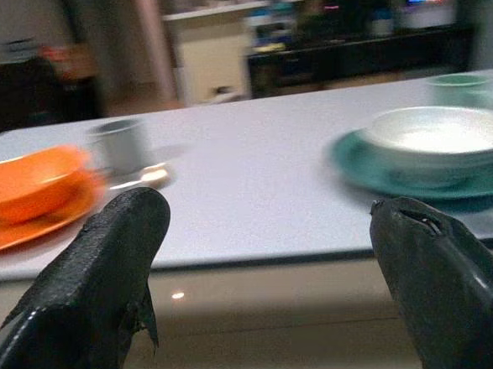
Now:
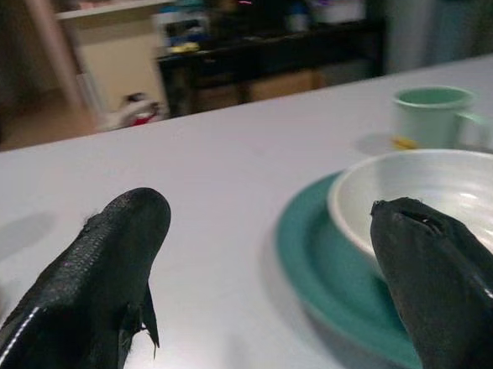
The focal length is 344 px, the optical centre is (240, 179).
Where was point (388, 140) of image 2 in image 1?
hidden
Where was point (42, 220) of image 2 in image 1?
[179, 154]
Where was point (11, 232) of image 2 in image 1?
[160, 159]
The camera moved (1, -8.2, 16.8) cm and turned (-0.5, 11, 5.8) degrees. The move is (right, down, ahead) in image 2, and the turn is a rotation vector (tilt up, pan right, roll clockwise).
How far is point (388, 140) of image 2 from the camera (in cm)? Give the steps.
In image 1: hidden, so can't triangulate
Estimated depth ≈ 46.6 cm
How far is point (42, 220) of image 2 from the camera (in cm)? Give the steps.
In image 1: (179, 154)
Lens distortion: small
Corrected for the turn = (179, 154) rotated by (0.5, -11, -5.8) degrees = (105, 160)
Parallax in x = 105 - 42 = 63 px
Pixels from centre = 105 - 240 = -135 px
Depth = (focal length * move right - pixels from centre * move ahead) / parallax = (344 * 1 - (-135) * 16.8) / 63 = (344 - (-2268)) / 63 = 2612 / 63 = 41.5 cm
